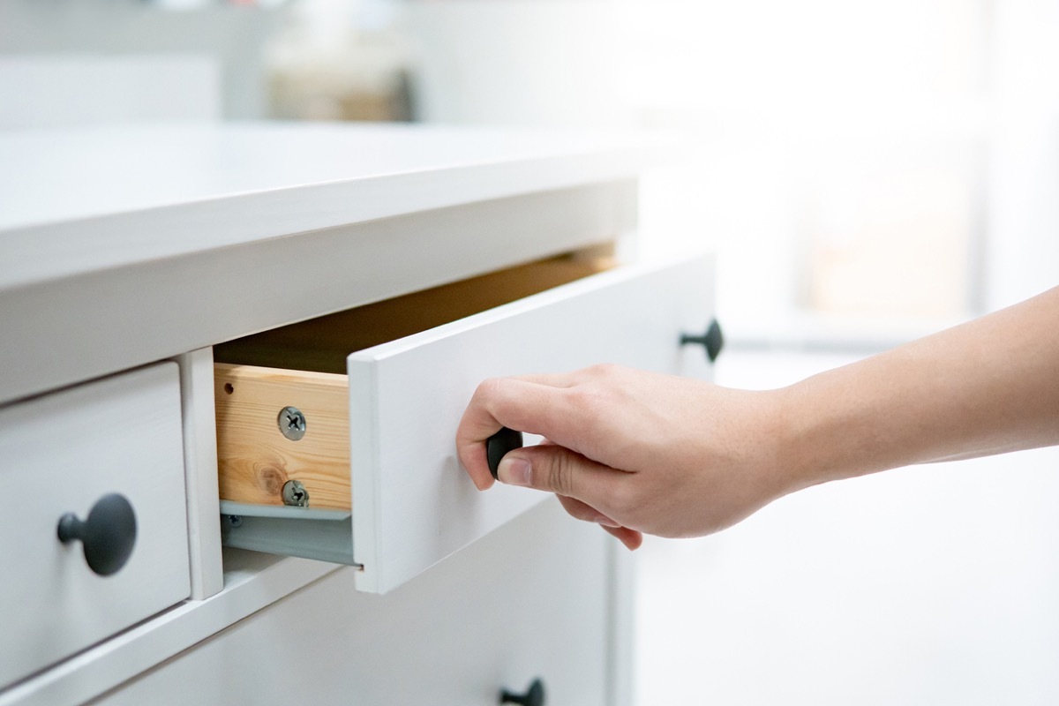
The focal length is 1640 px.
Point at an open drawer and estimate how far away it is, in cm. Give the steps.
Location: (418, 404)
Edges: (223, 502), (710, 260)
Size in the image = √((710 - 223)² + (502 - 260)²) = 544 px
Real size ≈ 28.0 cm
Distance = focal length × real size / size in the image = 1640 × 28.0 / 544 = 84.4 cm
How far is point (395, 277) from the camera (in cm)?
93.6
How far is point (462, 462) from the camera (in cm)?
85.5
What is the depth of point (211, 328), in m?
0.805
